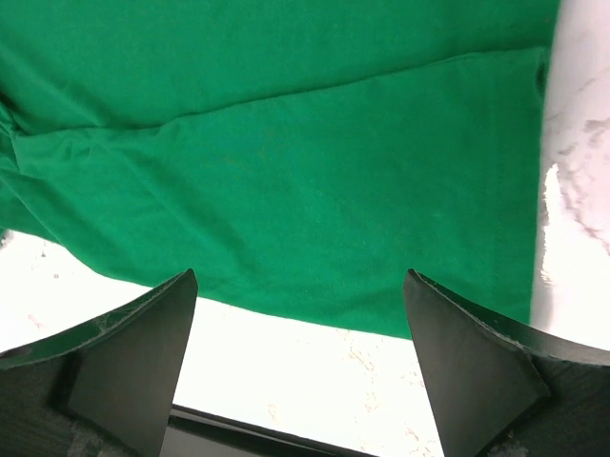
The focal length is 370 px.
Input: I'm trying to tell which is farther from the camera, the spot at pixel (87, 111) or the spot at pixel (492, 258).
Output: The spot at pixel (87, 111).
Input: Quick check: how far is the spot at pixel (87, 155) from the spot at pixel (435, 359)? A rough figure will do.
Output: 29 cm.
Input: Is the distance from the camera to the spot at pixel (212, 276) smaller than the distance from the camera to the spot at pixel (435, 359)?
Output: No.
